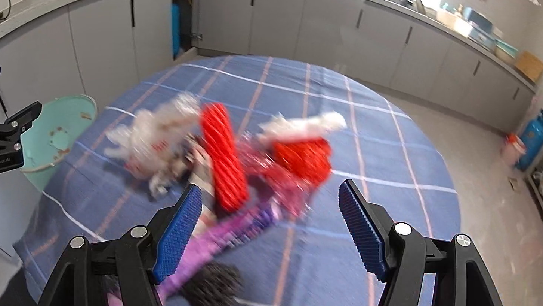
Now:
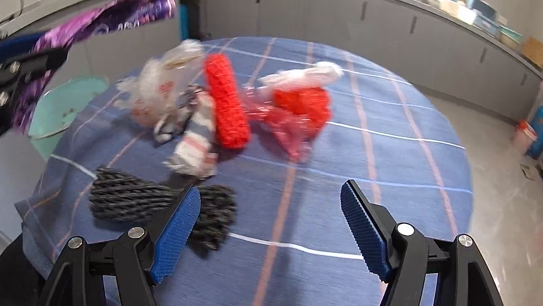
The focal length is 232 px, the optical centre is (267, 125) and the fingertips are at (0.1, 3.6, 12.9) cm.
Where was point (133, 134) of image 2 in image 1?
[127, 184]
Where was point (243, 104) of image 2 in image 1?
[241, 158]
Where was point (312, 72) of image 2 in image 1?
[314, 125]
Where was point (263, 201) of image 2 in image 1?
[263, 265]
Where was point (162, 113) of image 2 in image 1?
[156, 171]
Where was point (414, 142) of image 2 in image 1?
[410, 190]
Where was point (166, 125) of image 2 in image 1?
[161, 181]
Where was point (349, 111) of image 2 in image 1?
[348, 154]
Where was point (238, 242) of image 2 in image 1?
out of view
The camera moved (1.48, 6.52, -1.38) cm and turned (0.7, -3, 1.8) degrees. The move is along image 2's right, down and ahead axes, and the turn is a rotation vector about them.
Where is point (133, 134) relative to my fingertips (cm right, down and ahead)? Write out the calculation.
Same point in image 1: (127, 184)
Lens distortion: too large to triangulate
Estimated depth ≈ 24.9 cm
Right of the camera ≈ -16.4 cm
Down from the camera ≈ 1.1 cm
Offset = (right, down, depth) − fingertips = (-16.4, 1.1, 24.9) − (0.1, 3.6, 12.9) = (-16.5, -2.5, 12.0) cm
Between the fingers? no
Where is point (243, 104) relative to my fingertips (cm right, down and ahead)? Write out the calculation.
Same point in image 1: (241, 158)
Lens distortion: small
With the camera's turn undone = (241, 158) rotated by (-0.7, 3, -1.8) degrees = (254, 161)
Disparity in y = 161 − 104 = 57 px
Pixels from centre = 161 − 125 = 36 px
Depth = (focal length × move down − pixels from centre × move ahead) / disparity = (232 × 6.52 − 36 × (-1.38)) / 57 = (1512.64 − (-49.68)) / 57 = 1562.32 / 57 = 27.4 cm
Right of the camera = (x − centre x) × depth / focal length = (243 − 267) × 27.4 / 232 = -2.8 cm
Down from the camera = (y − centre y) × depth / focal length = (104 − 125) × 27.4 / 232 = -2.5 cm
Offset = (right, down, depth) − fingertips = (-2.8, -2.5, 27.4) − (0.1, 3.6, 12.9) = (-2.9, -6.1, 14.5) cm
Between the fingers? no
